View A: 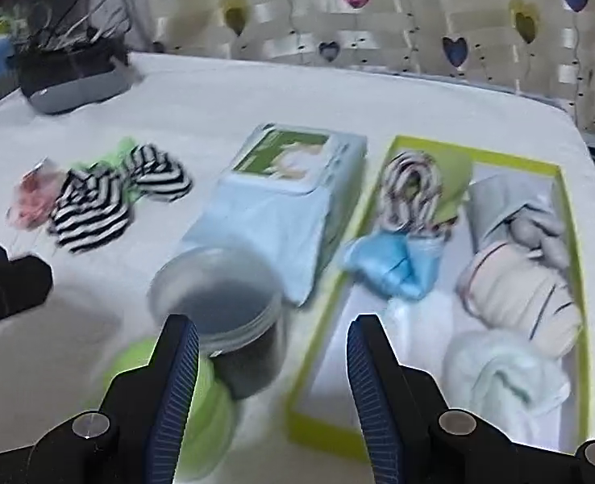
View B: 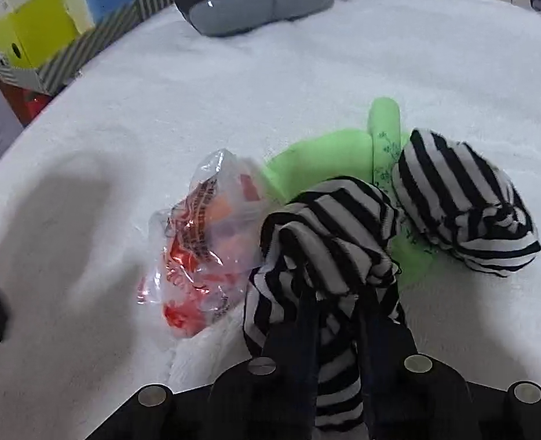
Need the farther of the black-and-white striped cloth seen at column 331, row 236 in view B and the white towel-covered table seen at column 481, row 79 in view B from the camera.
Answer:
the white towel-covered table
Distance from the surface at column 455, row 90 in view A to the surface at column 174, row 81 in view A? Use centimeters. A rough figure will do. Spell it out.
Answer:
thirty-seven centimetres
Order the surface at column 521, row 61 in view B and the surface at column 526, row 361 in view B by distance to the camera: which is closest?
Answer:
the surface at column 526, row 361 in view B
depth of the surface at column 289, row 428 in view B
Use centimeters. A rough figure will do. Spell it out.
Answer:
seven centimetres
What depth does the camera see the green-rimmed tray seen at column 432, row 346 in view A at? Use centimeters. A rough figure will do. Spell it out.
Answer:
twenty-six centimetres
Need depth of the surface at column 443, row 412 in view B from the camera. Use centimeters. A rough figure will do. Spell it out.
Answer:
six centimetres
